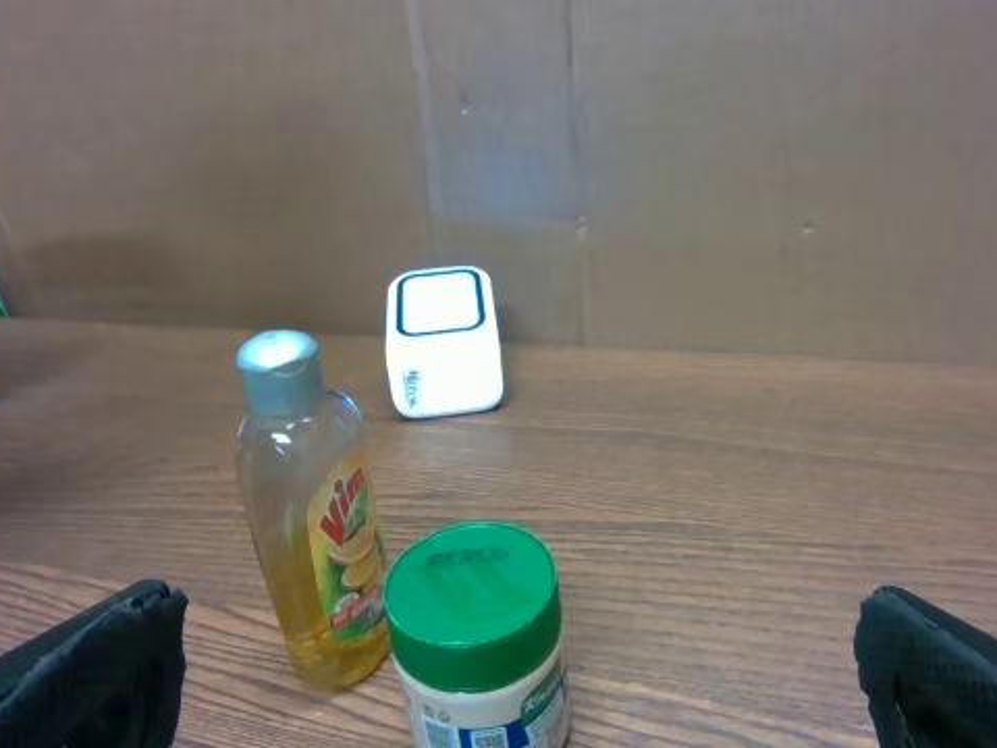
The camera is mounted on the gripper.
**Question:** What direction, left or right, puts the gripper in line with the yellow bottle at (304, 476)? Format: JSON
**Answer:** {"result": "left"}

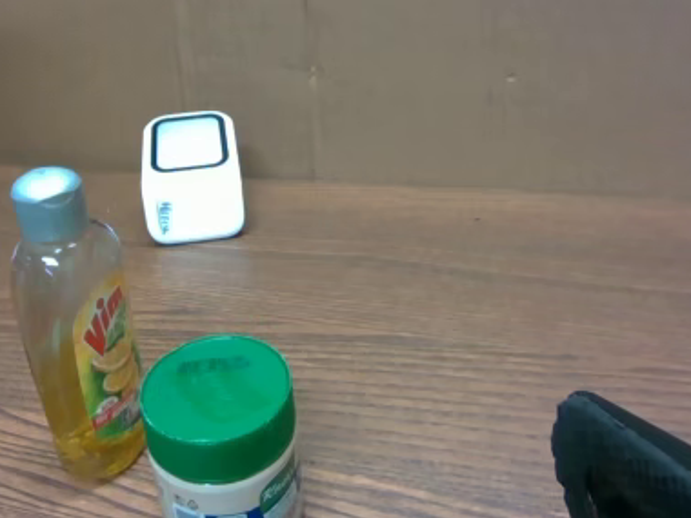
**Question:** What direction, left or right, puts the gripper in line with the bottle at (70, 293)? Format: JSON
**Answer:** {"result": "left"}

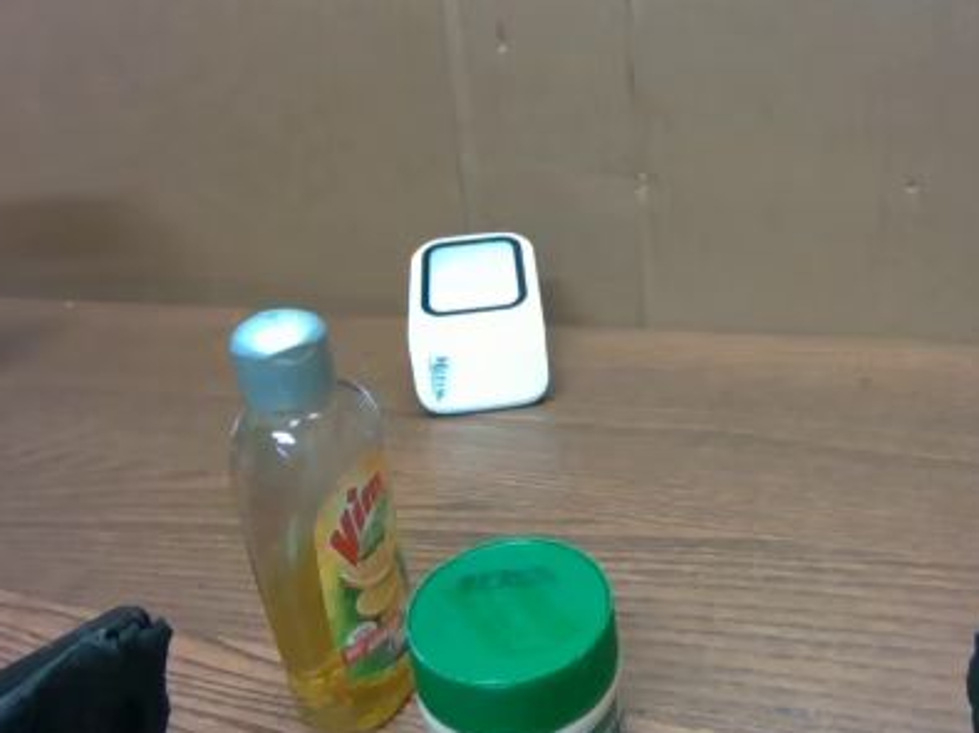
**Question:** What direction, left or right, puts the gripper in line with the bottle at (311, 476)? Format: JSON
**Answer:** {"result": "left"}

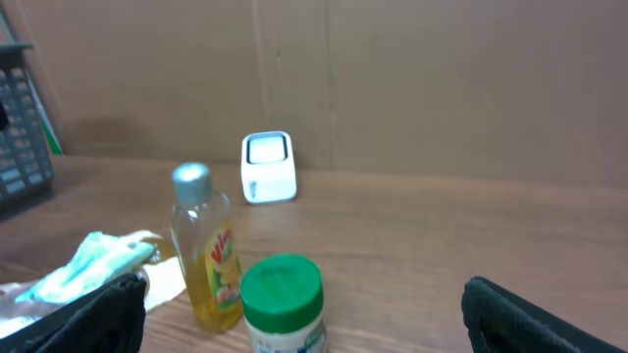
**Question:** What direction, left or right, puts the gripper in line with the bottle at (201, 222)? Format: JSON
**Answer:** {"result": "left"}

